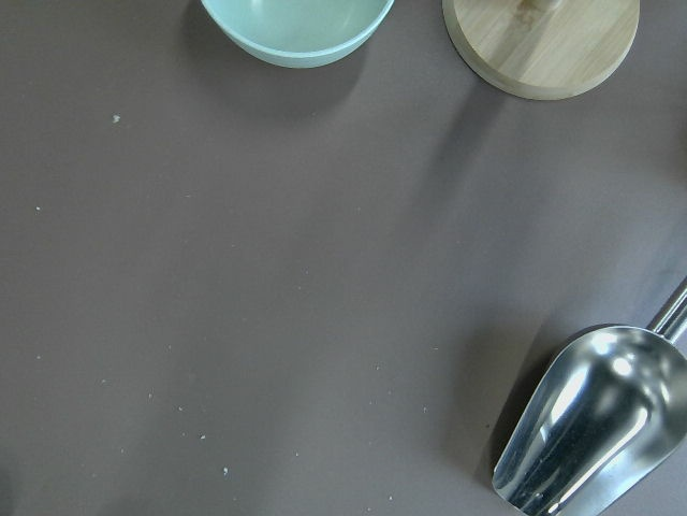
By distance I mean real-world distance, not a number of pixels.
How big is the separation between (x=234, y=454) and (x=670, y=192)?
0.368 m

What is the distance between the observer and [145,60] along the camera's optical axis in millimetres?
358

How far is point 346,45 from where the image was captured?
30.7 cm

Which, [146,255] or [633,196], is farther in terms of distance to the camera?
[633,196]

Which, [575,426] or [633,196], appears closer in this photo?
[575,426]

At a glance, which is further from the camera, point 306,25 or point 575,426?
point 306,25

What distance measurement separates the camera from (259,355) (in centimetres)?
34.3

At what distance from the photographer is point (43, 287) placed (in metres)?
0.339

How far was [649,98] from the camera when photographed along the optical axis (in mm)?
377

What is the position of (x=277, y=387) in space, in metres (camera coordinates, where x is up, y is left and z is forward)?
(-0.090, 0.046, 0.341)

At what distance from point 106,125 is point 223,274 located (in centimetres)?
13.5

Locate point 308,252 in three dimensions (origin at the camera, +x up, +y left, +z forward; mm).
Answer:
(3, 26, 351)

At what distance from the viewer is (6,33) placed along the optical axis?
1.162 feet

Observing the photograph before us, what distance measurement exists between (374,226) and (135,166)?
0.174 metres

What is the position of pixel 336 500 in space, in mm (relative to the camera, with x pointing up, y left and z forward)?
(-165, 6, 336)

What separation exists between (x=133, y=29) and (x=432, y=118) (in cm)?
22.7

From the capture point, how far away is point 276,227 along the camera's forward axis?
35.2 centimetres

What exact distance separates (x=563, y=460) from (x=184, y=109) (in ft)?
1.167

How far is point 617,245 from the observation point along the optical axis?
364mm

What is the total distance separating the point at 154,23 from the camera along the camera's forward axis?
1.184 ft

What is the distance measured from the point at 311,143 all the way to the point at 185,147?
0.296ft
